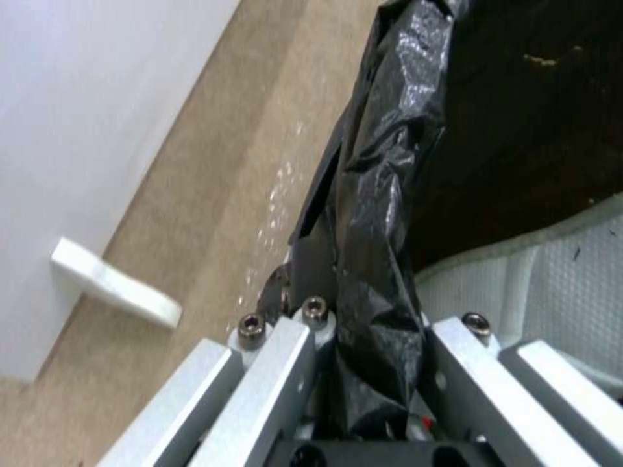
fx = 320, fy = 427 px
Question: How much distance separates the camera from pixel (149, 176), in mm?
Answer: 551

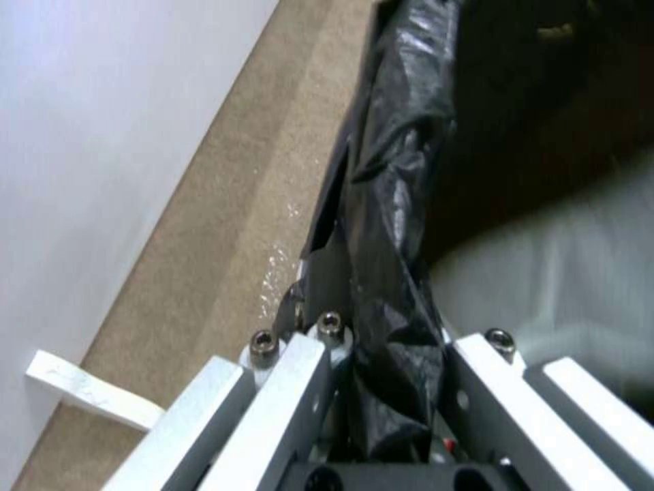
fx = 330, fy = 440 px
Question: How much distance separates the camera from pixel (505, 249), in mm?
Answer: 225

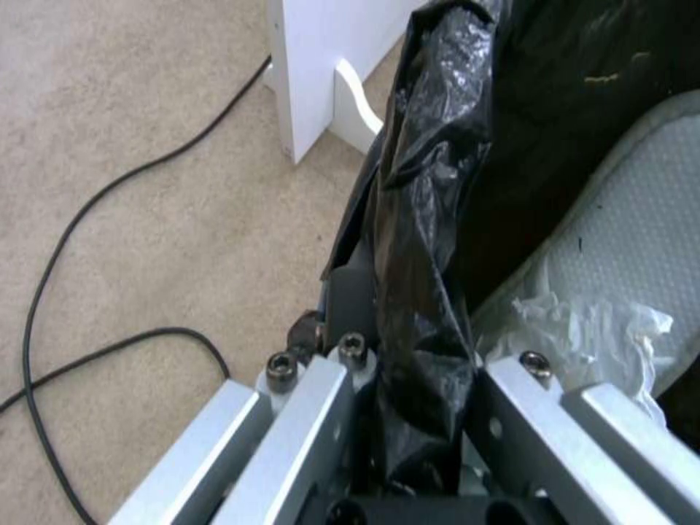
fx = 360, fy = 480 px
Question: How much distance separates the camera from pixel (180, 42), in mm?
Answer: 708

